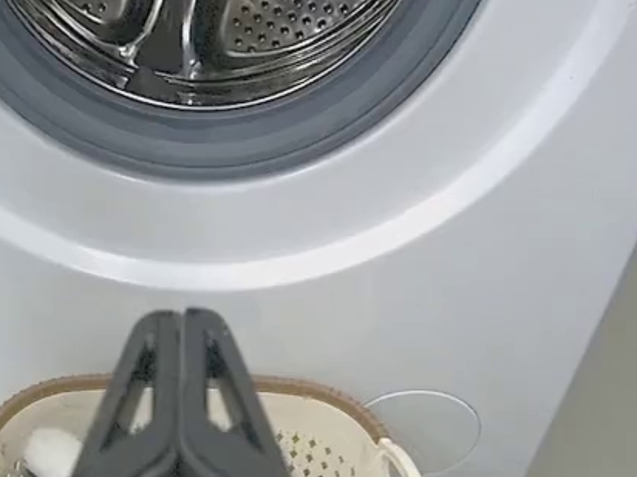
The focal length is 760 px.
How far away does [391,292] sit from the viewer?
0.55 meters

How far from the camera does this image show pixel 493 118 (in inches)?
19.68

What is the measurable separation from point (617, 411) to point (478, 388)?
298 millimetres

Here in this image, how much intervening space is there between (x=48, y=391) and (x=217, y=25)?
428 mm

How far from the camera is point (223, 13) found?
0.80 meters

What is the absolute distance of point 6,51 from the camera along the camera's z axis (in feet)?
1.47

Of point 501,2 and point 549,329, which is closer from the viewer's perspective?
point 501,2

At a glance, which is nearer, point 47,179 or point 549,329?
point 47,179

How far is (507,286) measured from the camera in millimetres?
551

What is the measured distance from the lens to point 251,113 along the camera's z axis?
0.51 metres

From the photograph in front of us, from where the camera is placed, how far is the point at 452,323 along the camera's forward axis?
0.57 meters

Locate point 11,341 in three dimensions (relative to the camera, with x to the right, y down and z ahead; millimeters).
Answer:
(-237, 80, 554)

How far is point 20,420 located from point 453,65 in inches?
15.09

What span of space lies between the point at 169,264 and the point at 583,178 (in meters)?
0.28

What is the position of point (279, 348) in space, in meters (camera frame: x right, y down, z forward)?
(-0.031, 0.084, 0.572)

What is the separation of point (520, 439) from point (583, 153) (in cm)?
26.6

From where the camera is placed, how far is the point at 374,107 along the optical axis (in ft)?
1.61

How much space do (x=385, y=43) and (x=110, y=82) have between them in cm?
18.2

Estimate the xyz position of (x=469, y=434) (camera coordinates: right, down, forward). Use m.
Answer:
(0.122, 0.164, 0.642)

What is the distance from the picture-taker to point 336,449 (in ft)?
1.90

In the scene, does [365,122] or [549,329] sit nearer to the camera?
[365,122]
